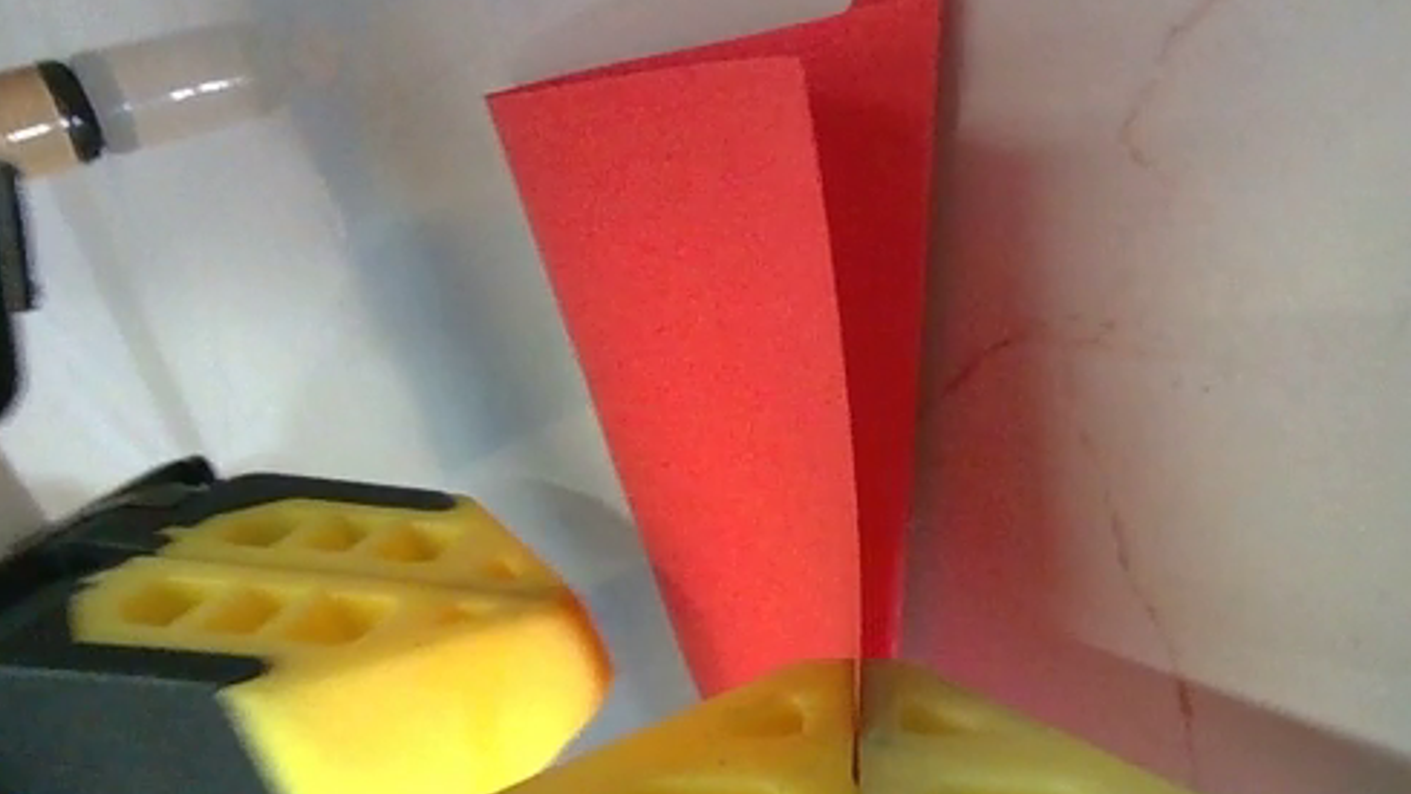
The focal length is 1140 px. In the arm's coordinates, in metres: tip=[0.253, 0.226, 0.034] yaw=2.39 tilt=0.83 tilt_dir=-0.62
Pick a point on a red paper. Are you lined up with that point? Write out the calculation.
Red paper: at (667, 212)
Where the gripper would land if it went straight down: (1039, 579)
Offset right in the image ≈ -0.049 m
Offset up in the image ≈ 0.023 m
Image right, in the arm's axes = (cos(yaw), sin(yaw)) = (cos(2.39), sin(2.39)) = (-0.731, 0.683)
Image up, in the arm's axes = (-sin(yaw), cos(yaw)) = (-0.683, -0.731)
Move = offset right · image right + offset up · image up = -0.049 · (-0.731, 0.683) + 0.023 · (-0.683, -0.731) = (0.020, -0.050) m
Goal = tip + move = (0.253, 0.226) + (0.020, -0.050) = (0.273, 0.176) m
Distance to move = √(0.020² + (-0.050)²) = 0.054 m
Lined up (within 0.02 m)? 0.054 ≥ 0.02, so no
